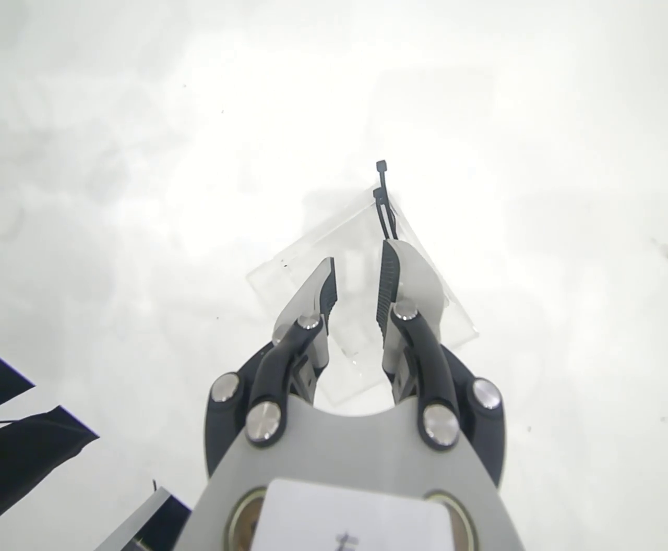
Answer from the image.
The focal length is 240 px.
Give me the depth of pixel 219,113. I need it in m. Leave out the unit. 0.163
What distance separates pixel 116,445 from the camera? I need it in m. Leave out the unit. 0.225
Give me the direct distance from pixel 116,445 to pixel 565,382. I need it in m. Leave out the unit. 0.392
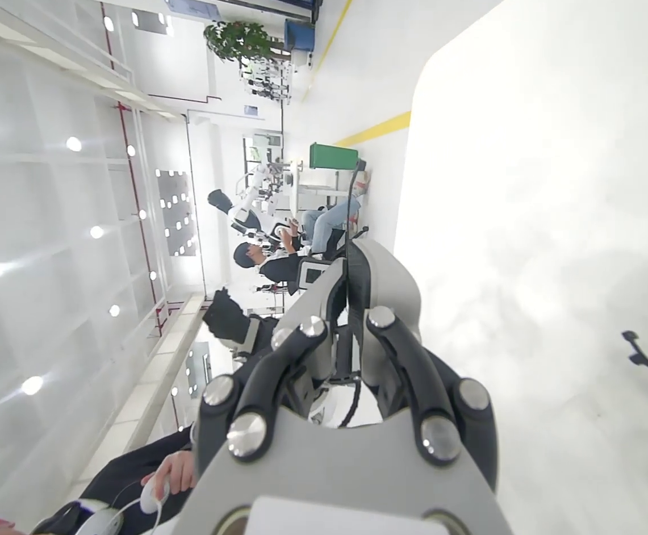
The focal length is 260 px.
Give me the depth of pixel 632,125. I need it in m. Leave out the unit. 0.139
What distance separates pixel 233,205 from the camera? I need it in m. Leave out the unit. 2.789
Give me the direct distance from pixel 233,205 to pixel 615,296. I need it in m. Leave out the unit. 2.960
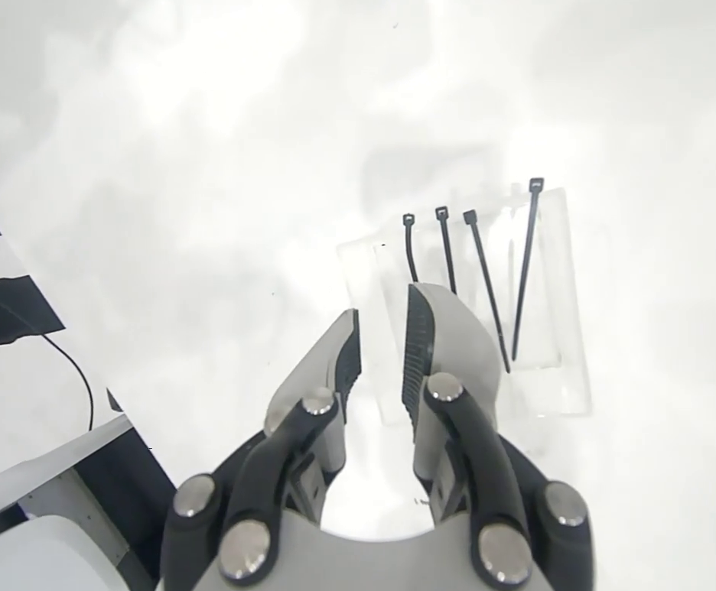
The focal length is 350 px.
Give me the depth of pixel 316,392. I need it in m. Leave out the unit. 0.087
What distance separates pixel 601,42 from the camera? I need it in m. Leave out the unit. 0.137
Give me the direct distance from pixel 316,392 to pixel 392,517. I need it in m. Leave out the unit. 0.196
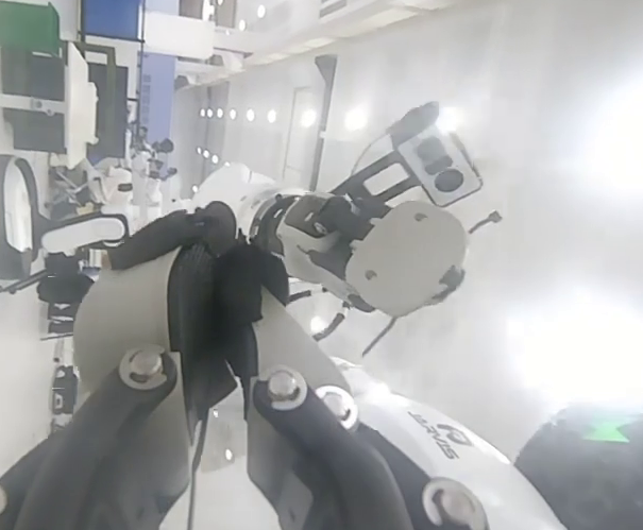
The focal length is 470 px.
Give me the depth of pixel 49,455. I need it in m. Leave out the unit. 0.071
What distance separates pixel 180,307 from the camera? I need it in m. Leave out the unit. 0.102
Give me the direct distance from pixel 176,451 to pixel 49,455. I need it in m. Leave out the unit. 0.025
